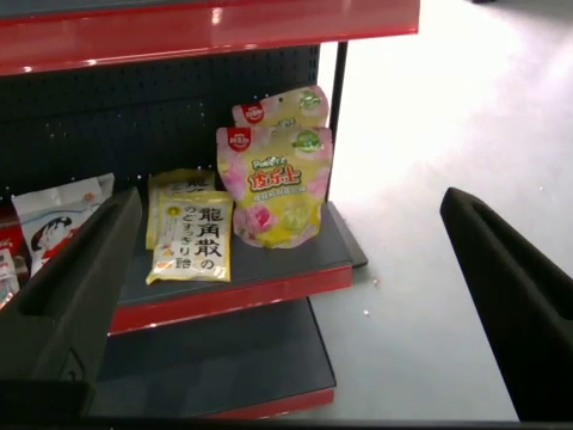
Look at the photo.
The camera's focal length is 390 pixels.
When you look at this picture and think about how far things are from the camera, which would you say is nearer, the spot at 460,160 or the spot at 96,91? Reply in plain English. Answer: The spot at 96,91, it seems.
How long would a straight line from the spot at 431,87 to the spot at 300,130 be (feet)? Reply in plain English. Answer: 5.7 feet
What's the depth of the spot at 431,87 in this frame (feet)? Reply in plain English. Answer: Its depth is about 6.8 feet.
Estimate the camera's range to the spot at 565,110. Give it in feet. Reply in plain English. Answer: About 6.7 feet.
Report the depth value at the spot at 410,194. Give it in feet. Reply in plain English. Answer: Close to 5.3 feet.
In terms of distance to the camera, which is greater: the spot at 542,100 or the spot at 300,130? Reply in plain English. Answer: The spot at 542,100 is further away.
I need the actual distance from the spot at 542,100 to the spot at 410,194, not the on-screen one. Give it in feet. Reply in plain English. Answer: Looks like 3.4 feet.
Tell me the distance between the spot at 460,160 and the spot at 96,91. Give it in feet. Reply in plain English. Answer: Estimated: 5.1 feet.
